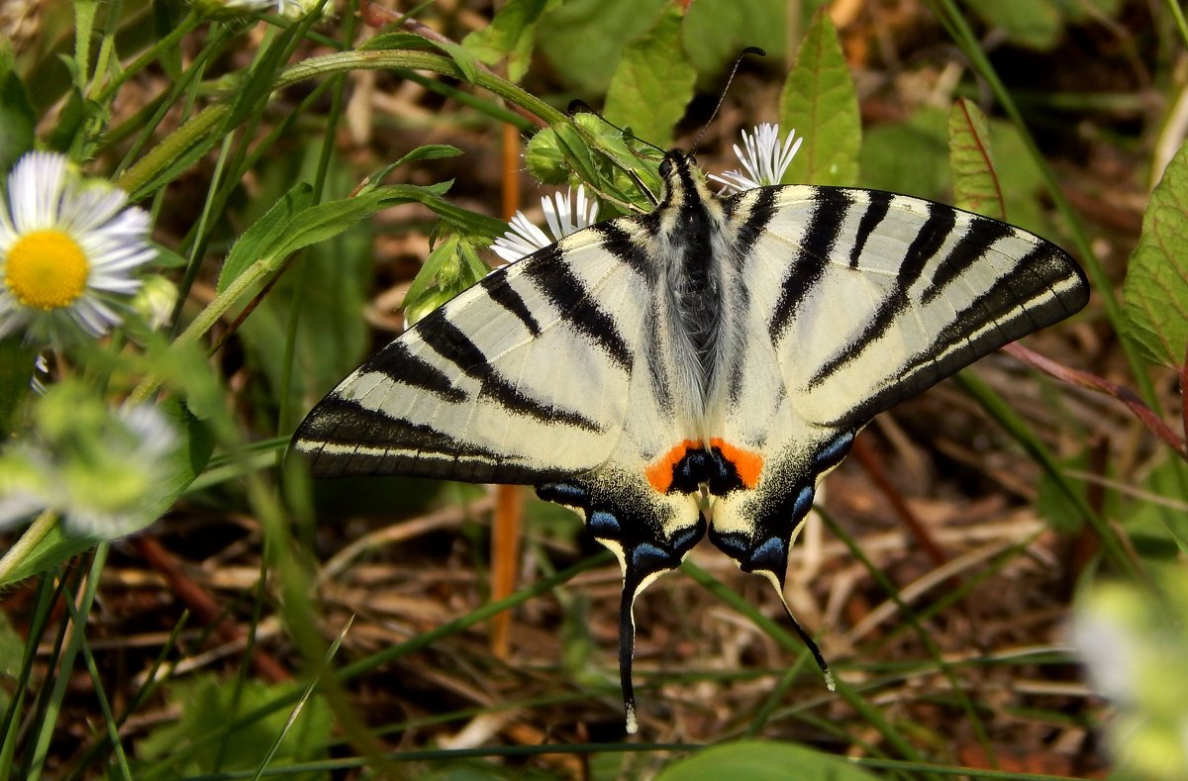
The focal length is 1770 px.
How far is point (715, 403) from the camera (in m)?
0.154
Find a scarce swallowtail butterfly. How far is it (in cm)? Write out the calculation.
Position in the image: (696, 364)
Edges: (310, 465), (1070, 263)
Span in pixels = sqrt((1070 - 310)^2 + (465 - 263)^2) = 786 px
Physical span ≈ 6.7 cm
Distance from the camera = focal length * physical span / span in pixels = 1770 * 6.7 / 786 = 15.1 cm
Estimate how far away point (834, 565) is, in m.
0.220
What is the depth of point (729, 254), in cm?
15.4
